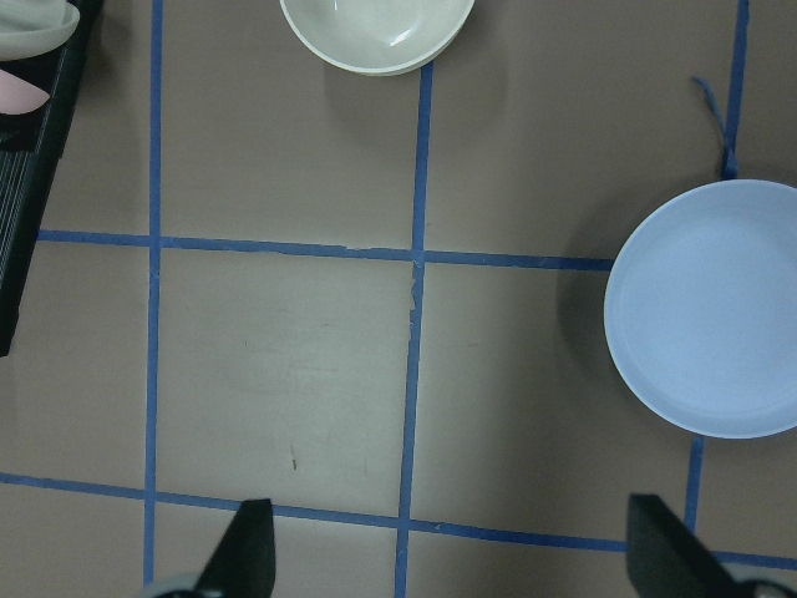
Operator: How much approach distance remains between the fingertips and the plate seen at (701,304)? (in millimeters) Tell me briefly.
Robot: 310 millimeters along the approach axis.
Operator: Gripper needs to go left or right to reach the plate seen at (701,304)? Tell me briefly.
Robot: Right, that's it.
